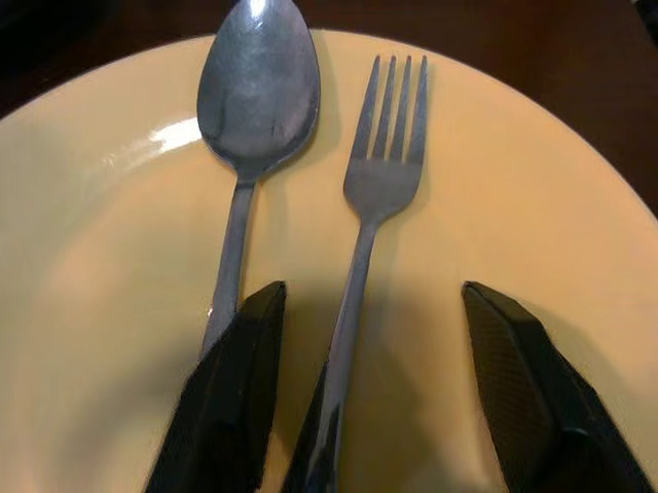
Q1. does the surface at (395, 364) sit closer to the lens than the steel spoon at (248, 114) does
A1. yes

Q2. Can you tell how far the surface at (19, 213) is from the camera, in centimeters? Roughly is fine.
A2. The depth is 12 centimeters.

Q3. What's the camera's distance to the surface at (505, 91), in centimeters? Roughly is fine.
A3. Depth: 14 centimeters.

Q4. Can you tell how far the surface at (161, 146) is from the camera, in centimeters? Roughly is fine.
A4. I'd say 12 centimeters.

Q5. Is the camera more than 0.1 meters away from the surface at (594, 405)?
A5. no

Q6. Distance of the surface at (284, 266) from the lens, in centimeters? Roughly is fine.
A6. 11 centimeters or so.

